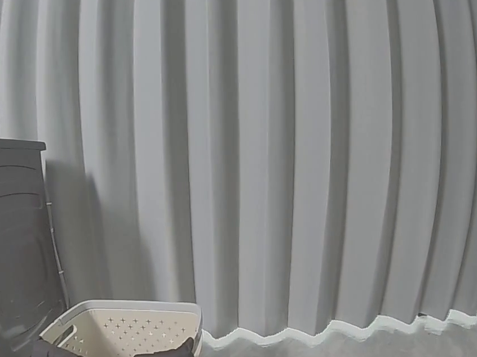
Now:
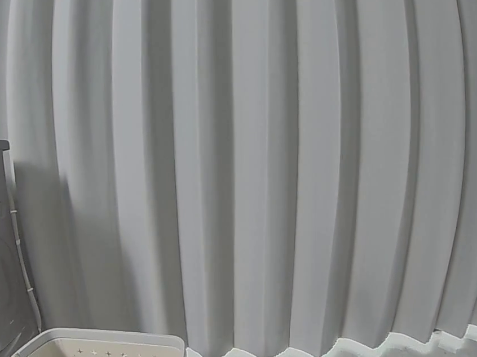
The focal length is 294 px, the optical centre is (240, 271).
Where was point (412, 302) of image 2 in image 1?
[397, 287]
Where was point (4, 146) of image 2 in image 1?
[41, 146]
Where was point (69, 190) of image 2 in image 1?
[96, 186]
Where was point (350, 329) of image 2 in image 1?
[342, 310]
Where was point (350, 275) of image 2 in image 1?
[340, 262]
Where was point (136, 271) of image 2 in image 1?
[154, 258]
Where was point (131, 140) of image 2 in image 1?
[151, 144]
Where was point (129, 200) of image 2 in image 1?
[149, 196]
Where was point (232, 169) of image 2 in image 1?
[238, 170]
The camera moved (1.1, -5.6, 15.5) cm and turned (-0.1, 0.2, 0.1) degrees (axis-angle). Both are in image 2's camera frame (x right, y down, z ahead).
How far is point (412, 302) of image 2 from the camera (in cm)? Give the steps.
Match in image 1: (397, 287)
Lens distortion: too large to triangulate
Estimated depth ≈ 106.6 cm
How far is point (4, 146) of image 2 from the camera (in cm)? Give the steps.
Match in image 1: (41, 146)
Lens distortion: too large to triangulate
Estimated depth ≈ 66.4 cm
